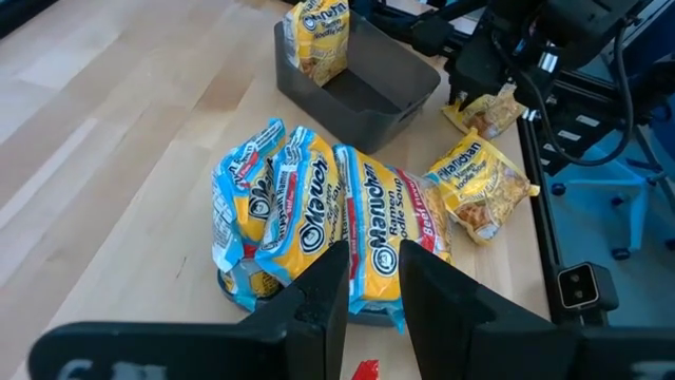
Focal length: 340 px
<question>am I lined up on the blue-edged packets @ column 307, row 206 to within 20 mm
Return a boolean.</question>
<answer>false</answer>
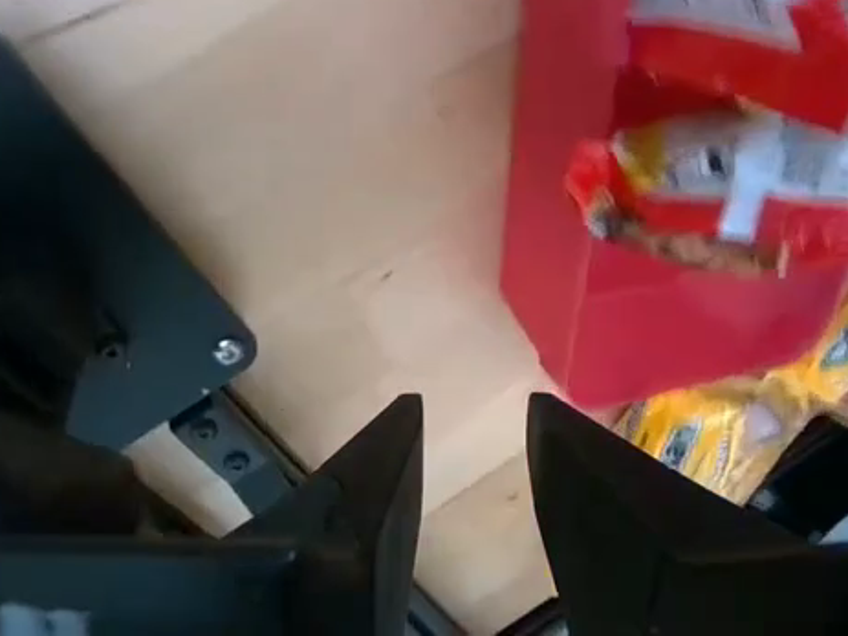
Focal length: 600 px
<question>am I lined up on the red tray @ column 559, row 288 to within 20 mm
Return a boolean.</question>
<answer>false</answer>
